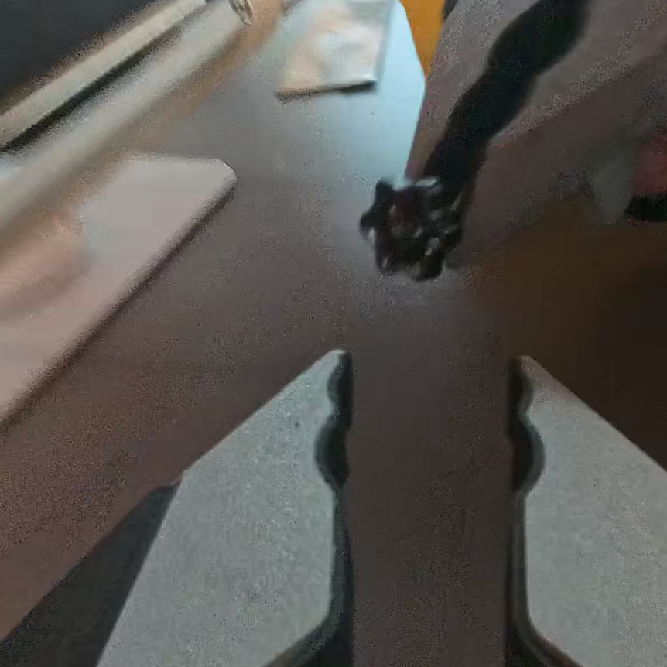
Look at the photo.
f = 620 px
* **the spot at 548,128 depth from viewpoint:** 13.7 centimetres
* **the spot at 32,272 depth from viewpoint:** 36.5 centimetres
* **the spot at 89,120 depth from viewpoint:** 25.9 centimetres
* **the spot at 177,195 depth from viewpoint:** 40.4 centimetres
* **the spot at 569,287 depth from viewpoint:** 25.6 centimetres
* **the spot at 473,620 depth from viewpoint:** 16.7 centimetres
